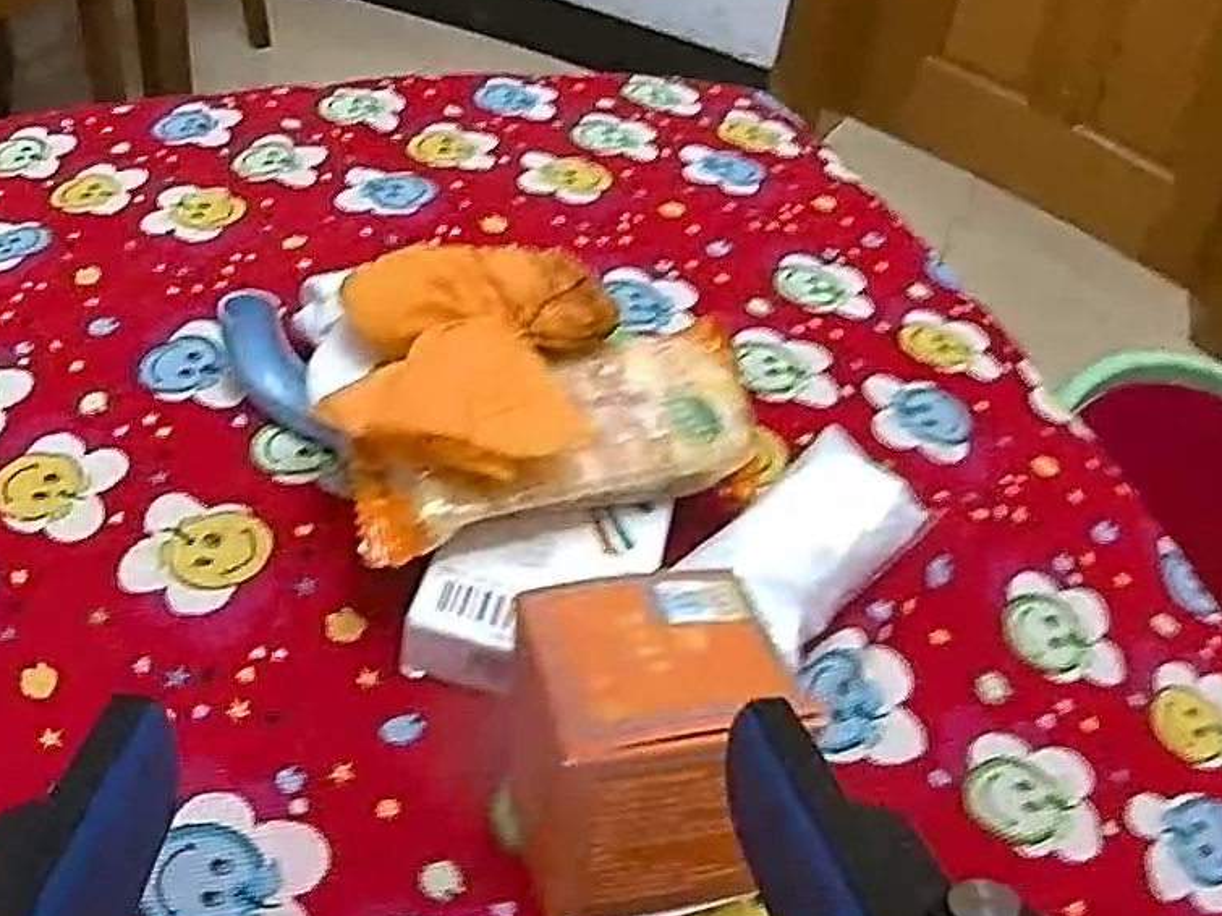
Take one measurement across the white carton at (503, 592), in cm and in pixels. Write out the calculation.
True size ≈ 6.2 cm
Opposite edges: (403, 670), (616, 506)
Size in pixels = sqrt((616 - 403)^2 + (670 - 506)^2) = 269 px
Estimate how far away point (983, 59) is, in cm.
155.5
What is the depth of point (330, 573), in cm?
23.7
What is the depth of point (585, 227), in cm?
36.2
